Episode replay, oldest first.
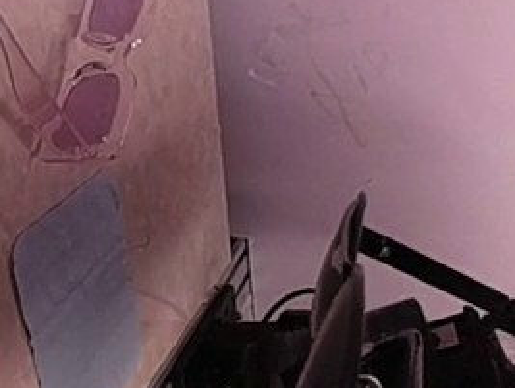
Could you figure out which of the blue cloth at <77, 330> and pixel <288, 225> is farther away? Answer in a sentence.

Pixel <288, 225> is farther.

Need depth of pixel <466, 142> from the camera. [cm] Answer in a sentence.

It's 73.8 cm away.

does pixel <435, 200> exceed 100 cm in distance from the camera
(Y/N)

N.

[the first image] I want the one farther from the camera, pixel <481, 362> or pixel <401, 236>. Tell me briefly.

Farther: pixel <401, 236>

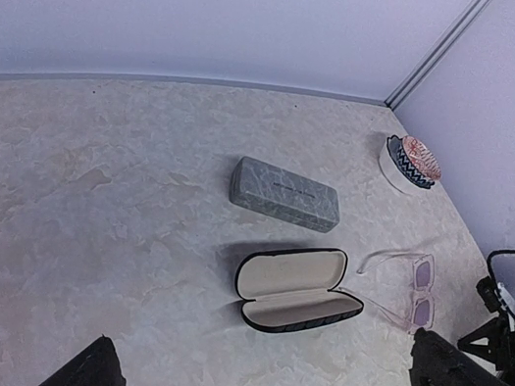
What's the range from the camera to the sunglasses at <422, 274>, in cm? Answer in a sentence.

It's about 53.3 cm away.

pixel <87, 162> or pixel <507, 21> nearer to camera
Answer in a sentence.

That's pixel <87, 162>.

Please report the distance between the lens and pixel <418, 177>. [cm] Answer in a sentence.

It's roughly 64.4 cm from the lens.

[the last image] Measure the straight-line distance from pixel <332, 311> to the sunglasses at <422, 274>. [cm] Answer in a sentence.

I get 24.2 cm.

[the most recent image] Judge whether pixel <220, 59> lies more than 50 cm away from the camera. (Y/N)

Y.

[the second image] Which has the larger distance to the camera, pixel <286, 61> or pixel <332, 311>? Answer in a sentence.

Pixel <286, 61> is the farther one.

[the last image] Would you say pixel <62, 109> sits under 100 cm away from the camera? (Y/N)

Y.

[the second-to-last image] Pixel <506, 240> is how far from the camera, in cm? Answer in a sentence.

I'd estimate 75.7 cm.

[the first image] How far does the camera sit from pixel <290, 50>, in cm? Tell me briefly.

Close to 75.0 cm.

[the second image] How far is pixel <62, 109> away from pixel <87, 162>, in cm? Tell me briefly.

Around 10.4 cm.

